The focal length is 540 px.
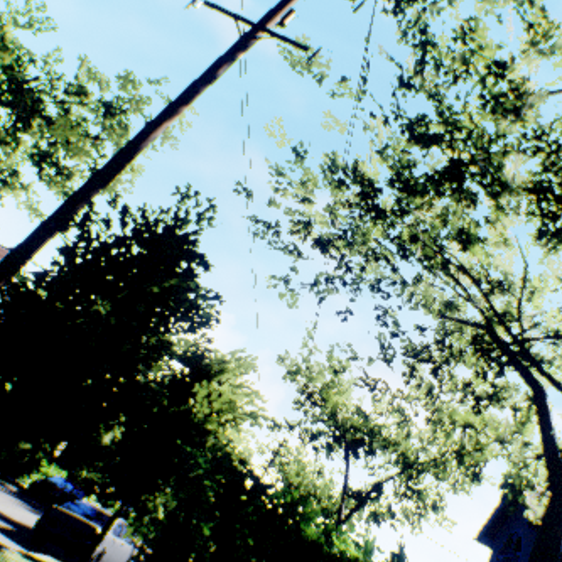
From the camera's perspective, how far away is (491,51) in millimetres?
10613

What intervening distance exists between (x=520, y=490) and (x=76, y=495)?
97.5 ft

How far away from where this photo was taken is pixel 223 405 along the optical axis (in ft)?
47.1

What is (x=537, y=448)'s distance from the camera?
1102cm

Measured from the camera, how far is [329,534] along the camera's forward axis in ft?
22.8

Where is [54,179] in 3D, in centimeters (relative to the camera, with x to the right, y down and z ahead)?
(-912, -410, 2416)

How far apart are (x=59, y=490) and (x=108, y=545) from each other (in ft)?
58.6

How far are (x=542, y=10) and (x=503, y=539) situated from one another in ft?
59.5

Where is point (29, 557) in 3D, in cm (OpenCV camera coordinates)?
(-569, 645, 1306)

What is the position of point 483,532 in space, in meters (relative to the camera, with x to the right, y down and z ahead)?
(8.09, 10.00, 20.01)

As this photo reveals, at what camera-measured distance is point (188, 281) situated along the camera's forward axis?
917cm

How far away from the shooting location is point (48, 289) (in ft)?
29.4

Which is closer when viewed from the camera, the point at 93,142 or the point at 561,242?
the point at 561,242

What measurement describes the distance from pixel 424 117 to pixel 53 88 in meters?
20.7

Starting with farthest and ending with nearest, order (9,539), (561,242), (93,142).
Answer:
1. (93,142)
2. (9,539)
3. (561,242)

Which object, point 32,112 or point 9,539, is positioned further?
point 32,112

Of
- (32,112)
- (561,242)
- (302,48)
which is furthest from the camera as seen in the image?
(32,112)

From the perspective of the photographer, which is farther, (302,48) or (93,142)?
(93,142)

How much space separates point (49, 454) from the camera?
839 cm

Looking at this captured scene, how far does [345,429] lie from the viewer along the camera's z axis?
40.9m

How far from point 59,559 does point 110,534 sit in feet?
5.05

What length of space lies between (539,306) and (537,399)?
2.69 metres

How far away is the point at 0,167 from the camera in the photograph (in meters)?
23.5
